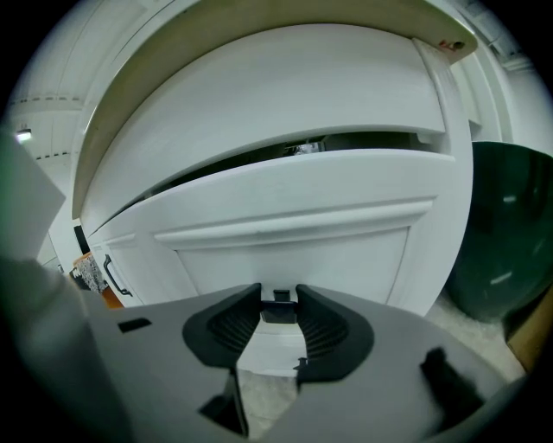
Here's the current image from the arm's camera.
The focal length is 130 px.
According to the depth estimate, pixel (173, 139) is 0.072m from the camera.
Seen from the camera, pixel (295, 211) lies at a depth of 0.078m.
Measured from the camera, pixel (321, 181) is 0.070m away.
